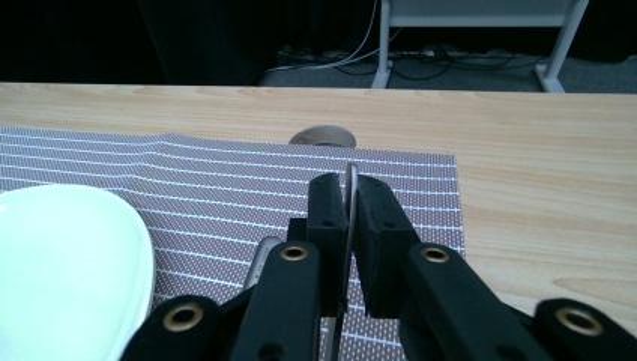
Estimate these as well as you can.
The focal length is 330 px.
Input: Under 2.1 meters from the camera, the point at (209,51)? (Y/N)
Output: Y
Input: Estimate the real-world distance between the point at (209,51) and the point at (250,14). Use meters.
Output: I'd say 0.32 meters.
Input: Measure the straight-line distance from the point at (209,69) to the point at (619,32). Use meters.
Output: Roughly 1.81 meters in a straight line.
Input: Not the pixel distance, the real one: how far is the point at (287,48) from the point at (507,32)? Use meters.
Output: Close to 1.17 meters.
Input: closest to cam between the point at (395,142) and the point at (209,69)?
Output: The point at (395,142) sits closer.
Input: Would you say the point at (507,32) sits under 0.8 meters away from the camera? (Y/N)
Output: N
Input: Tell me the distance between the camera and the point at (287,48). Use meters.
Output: The camera is 1.95 meters from the point at (287,48).
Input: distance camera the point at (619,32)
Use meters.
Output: I'd estimate 1.43 meters.
